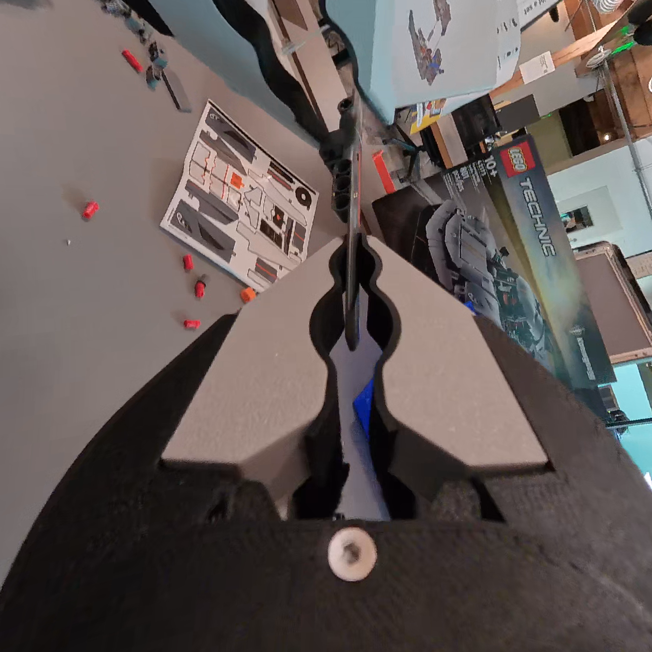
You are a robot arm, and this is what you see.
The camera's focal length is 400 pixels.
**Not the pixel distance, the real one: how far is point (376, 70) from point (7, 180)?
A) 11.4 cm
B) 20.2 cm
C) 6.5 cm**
B) 20.2 cm

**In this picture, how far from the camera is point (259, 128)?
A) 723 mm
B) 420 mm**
B) 420 mm

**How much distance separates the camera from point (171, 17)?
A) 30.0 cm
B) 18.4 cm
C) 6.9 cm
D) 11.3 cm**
D) 11.3 cm

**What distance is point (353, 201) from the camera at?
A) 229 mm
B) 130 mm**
B) 130 mm

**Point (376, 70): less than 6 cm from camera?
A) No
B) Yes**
A) No

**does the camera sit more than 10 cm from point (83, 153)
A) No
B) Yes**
B) Yes

